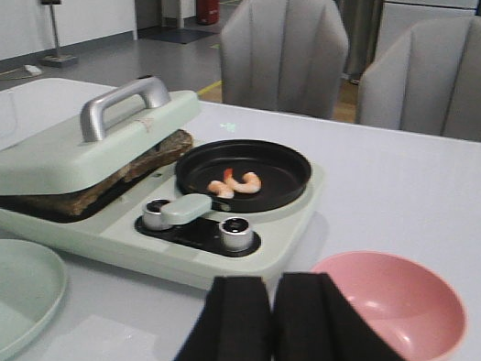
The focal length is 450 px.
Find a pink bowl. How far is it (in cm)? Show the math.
Pixel: (405, 301)
Edge pixels: (353, 252), (454, 349)
Apparent span = √((454 − 353)² + (349 − 252)²) = 140 px
Real span ≈ 12.3 cm
Depth = focal length × real span ÷ apparent span = 450 × 12.3 ÷ 140 = 39.5 cm
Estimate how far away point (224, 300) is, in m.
0.098
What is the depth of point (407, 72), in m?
1.260
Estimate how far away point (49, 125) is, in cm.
85.1
